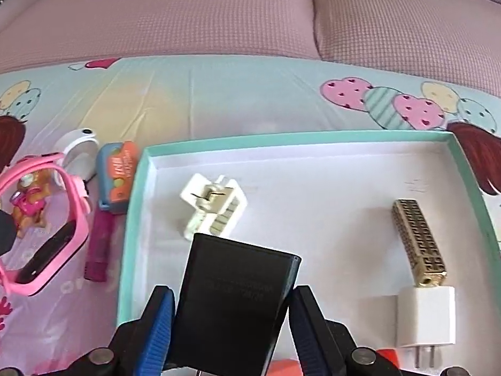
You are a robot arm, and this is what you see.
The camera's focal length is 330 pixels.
gripper opening for the black charger (centimeters): 3.8
est. distance the black charger at <232, 309> to the white tray at <342, 181> (centimeters): 19.6
